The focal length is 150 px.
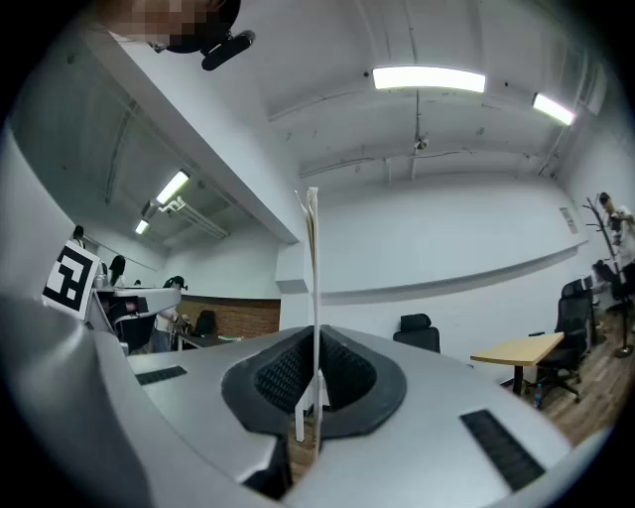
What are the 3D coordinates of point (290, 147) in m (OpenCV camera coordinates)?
(-0.419, -1.603, 2.003)

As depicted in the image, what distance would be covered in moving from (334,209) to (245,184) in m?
1.491

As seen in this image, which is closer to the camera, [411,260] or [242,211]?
[411,260]

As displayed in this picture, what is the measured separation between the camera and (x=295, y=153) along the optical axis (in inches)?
82.54

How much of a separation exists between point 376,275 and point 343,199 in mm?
1339

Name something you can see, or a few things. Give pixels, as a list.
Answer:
- notebook (314, 257)

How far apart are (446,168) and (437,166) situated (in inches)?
8.48

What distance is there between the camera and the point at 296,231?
1981 millimetres

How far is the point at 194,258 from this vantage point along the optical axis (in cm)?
347.3

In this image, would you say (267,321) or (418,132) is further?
(267,321)

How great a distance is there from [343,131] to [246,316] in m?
3.258

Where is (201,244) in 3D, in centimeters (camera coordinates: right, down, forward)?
(-325.2, -20.2, 359.4)

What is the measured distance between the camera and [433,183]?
189.4 centimetres

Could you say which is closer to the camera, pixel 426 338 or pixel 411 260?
pixel 426 338

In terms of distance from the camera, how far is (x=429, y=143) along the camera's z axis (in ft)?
5.382

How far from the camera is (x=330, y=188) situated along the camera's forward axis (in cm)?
244.9

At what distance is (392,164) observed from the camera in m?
1.890

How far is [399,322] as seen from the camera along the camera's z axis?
1512mm
